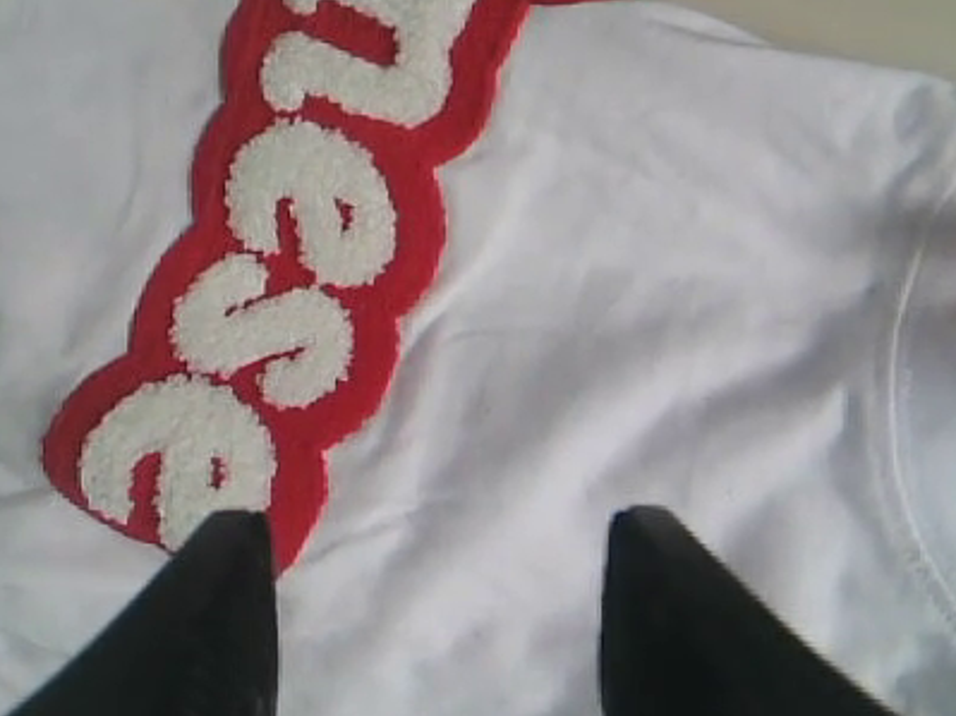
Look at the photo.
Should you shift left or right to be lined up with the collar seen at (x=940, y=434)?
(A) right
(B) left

(A)

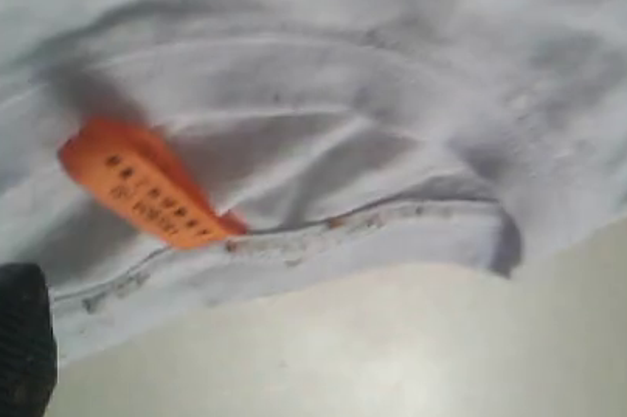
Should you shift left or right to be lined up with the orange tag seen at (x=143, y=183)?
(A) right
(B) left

(B)

